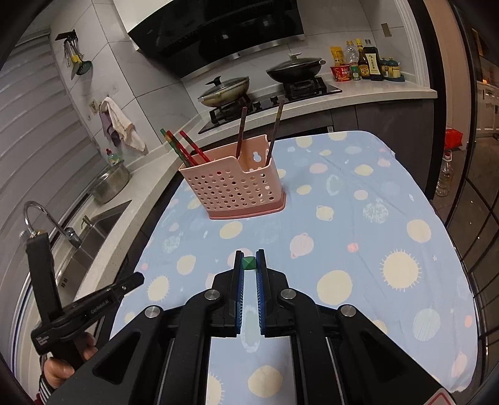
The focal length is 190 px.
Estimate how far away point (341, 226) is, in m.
0.307
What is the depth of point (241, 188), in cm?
36.9
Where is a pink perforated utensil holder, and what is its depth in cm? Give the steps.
Pixel: (231, 187)
Edge pixels: (220, 147), (243, 217)
Apparent size = √((243 - 220)² + (217 - 147)²) = 74 px
Real size ≈ 15.8 cm
Depth = focal length × real size / apparent size = 190 × 15.8 / 74 = 40.6 cm
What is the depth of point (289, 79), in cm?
83.4
